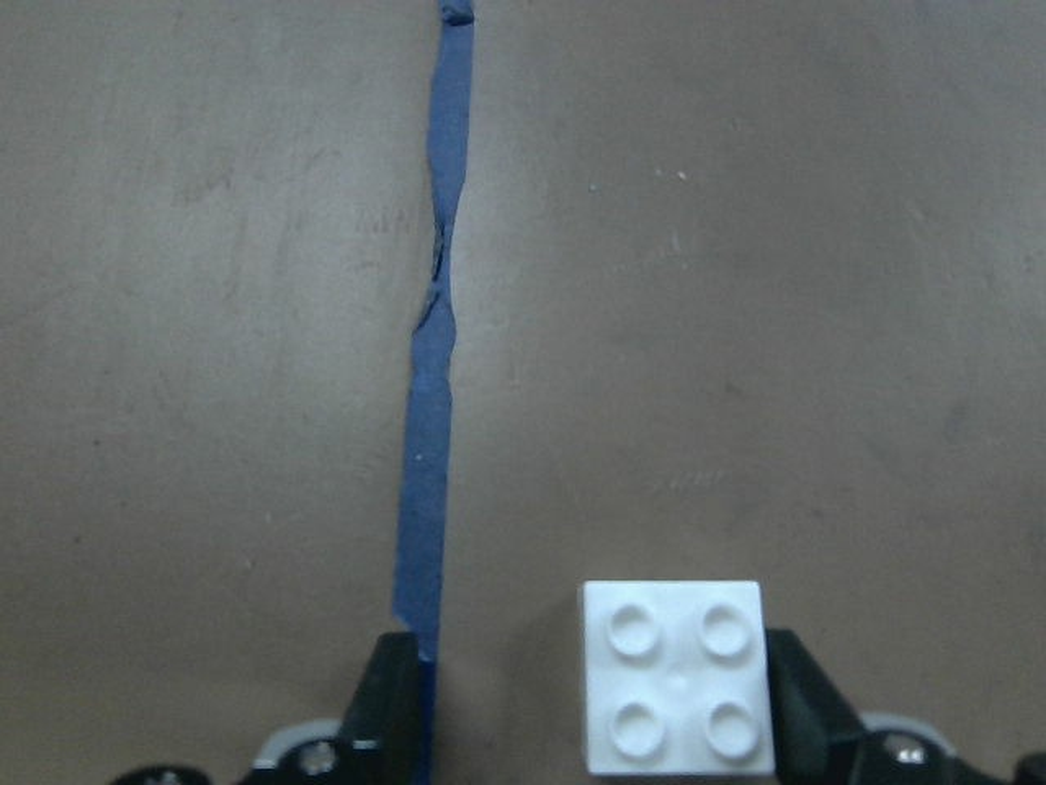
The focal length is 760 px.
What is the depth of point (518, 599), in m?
0.155
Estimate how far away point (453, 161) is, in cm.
18.5
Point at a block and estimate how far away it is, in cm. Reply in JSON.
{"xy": [677, 695], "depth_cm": 13.1}
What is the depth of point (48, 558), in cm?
16.0
